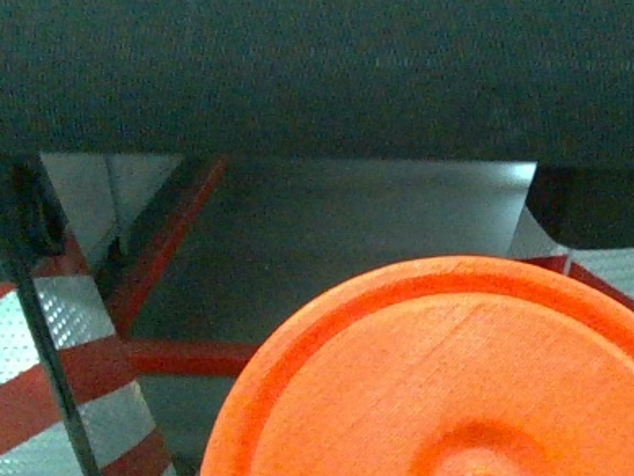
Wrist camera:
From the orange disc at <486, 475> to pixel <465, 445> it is 0.3 centimetres.
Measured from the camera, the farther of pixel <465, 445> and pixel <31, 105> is pixel <31, 105>.
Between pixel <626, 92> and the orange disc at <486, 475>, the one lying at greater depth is pixel <626, 92>.
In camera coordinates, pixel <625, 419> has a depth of 6.0 centimetres.
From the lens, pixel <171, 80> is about 20.3 centimetres away.
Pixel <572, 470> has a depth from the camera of 5.9 centimetres.
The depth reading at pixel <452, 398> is 6.1 centimetres.
